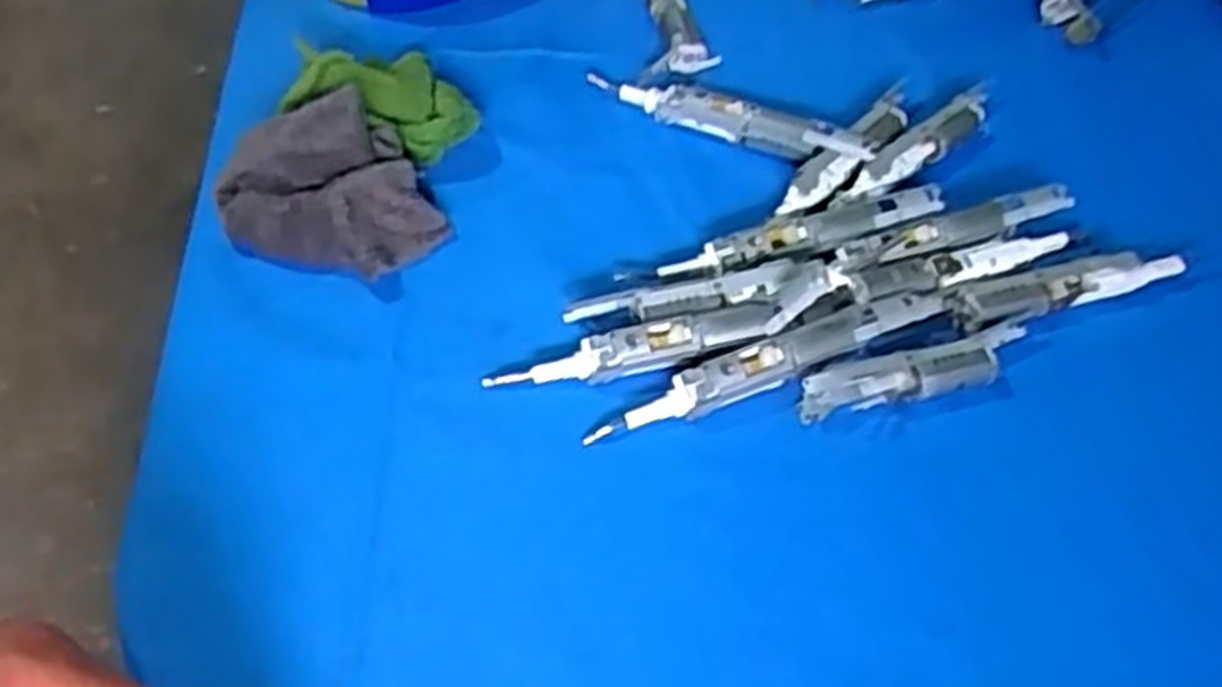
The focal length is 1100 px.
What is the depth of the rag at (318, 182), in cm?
49.7
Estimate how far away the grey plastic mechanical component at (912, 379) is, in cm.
44.7
